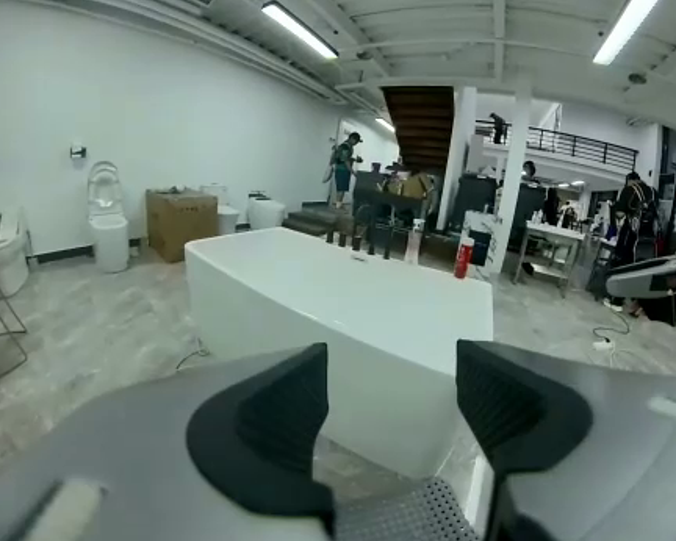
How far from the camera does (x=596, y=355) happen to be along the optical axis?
3.731 ft

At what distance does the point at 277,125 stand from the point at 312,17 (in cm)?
186.9

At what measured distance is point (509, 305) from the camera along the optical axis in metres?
1.982

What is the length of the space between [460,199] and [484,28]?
7.606ft

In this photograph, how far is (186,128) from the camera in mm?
2535

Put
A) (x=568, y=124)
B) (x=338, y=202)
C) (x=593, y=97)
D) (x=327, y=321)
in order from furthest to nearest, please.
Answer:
(x=568, y=124) → (x=338, y=202) → (x=593, y=97) → (x=327, y=321)

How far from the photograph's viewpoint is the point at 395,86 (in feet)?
10.816

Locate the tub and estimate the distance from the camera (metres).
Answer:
(337, 304), 0.826 metres

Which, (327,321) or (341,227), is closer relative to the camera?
(327,321)

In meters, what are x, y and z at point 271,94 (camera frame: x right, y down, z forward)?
(-1.215, -2.769, 3.254)

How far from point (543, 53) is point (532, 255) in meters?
2.839

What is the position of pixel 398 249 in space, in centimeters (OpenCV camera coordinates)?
(94.5, -32.6, 366.1)

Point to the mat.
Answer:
(404, 540)

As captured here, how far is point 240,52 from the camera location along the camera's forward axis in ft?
7.510

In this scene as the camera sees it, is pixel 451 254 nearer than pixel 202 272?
No

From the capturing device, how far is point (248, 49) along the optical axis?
7.377 ft

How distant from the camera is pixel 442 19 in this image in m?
1.494

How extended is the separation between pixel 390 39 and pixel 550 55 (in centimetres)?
208.1

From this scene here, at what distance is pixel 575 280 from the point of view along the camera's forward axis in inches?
98.05
